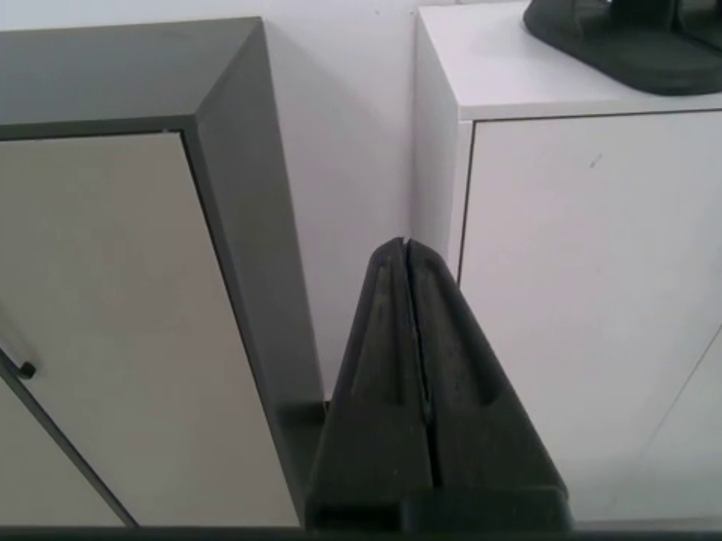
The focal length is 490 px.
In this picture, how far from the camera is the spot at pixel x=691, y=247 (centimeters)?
42.0 cm

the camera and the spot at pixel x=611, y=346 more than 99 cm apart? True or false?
False

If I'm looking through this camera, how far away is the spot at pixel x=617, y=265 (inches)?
16.9 in

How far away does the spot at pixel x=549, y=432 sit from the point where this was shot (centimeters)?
59.0 cm

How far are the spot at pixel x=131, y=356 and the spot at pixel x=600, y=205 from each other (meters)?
0.445 m

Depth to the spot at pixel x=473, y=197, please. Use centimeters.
38.8 cm

